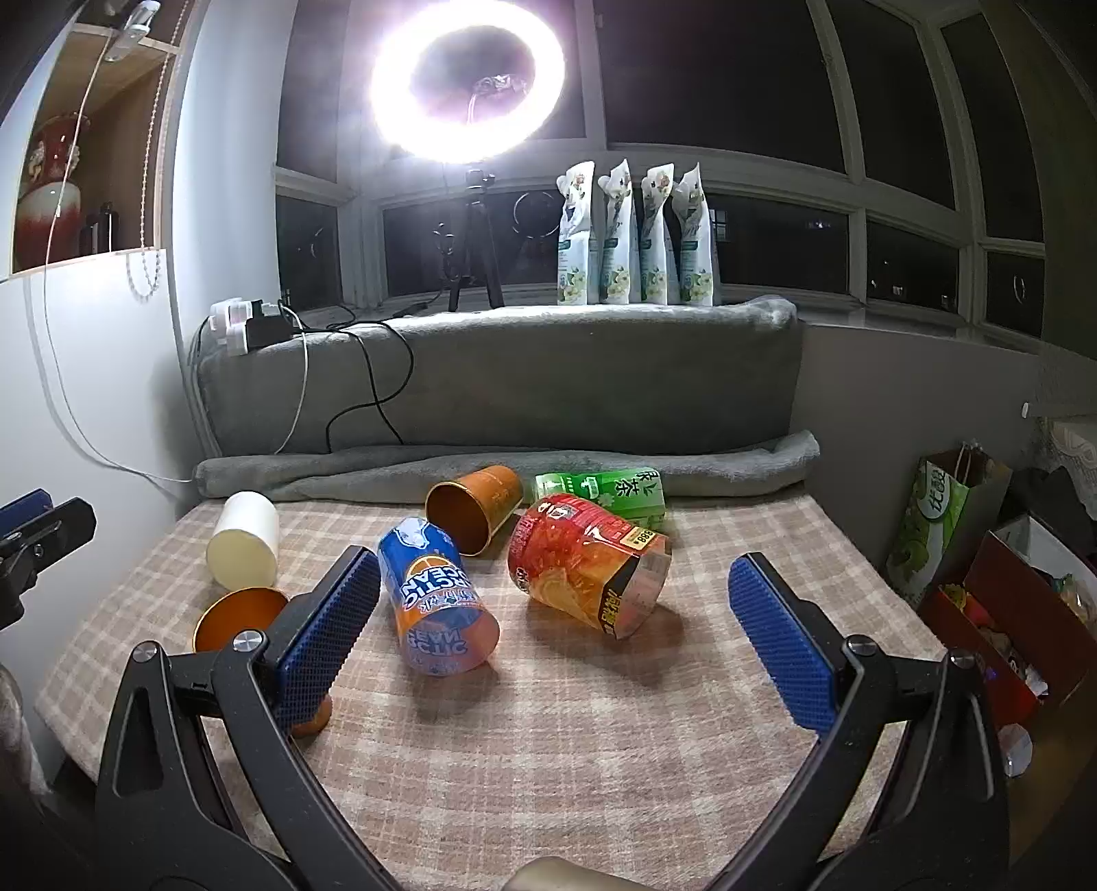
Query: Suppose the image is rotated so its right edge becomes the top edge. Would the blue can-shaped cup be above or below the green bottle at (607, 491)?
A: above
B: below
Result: B
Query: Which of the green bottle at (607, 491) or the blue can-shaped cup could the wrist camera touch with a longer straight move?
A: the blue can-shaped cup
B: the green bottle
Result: B
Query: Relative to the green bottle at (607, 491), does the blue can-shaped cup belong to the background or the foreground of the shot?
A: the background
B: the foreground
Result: B
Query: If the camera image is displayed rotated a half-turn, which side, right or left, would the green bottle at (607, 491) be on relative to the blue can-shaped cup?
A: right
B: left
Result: B
